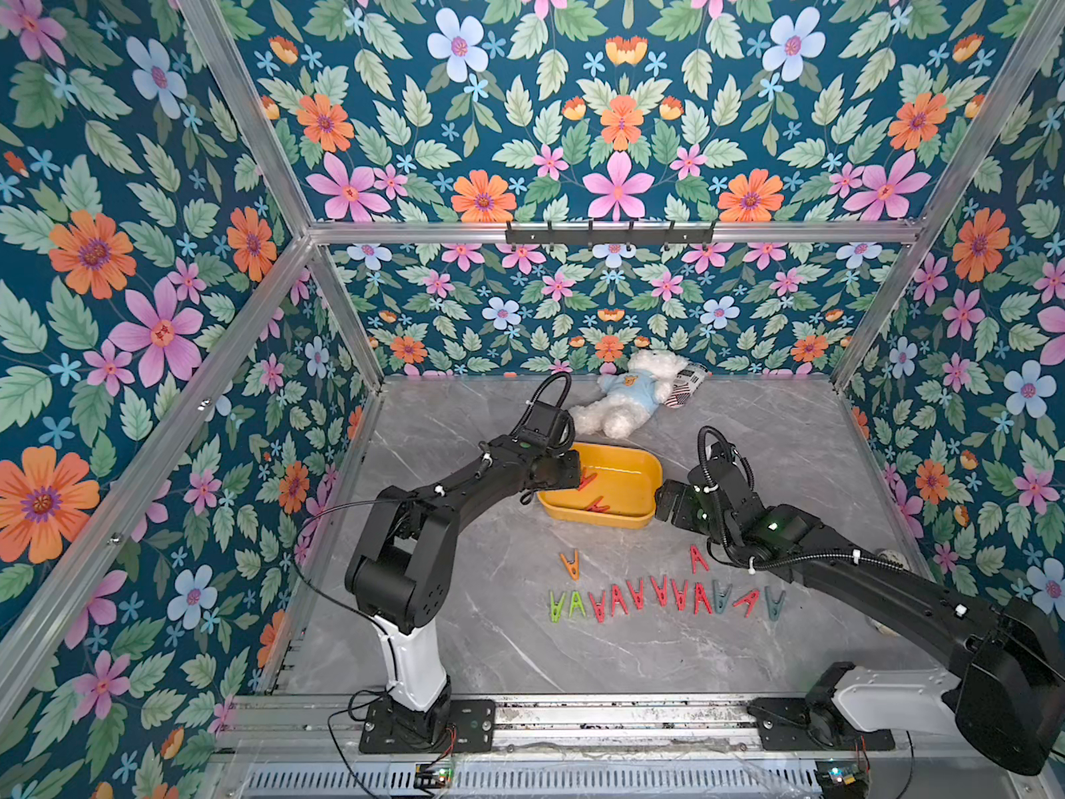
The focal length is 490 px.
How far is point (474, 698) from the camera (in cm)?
77.5
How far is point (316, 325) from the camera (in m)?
1.026
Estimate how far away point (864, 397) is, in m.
1.178
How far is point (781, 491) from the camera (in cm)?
102.4
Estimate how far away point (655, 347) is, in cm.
118.3
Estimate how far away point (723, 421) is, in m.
1.144
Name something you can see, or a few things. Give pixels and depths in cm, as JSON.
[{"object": "orange clothespin", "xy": [572, 564], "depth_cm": 90.9}, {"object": "black hook rail", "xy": [551, 237], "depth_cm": 94.1}, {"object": "aluminium base rail", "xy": [576, 724], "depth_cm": 76.7}]
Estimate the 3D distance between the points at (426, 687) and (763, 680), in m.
0.534
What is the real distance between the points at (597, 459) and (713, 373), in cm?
41.3
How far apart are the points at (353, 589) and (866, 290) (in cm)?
112.6
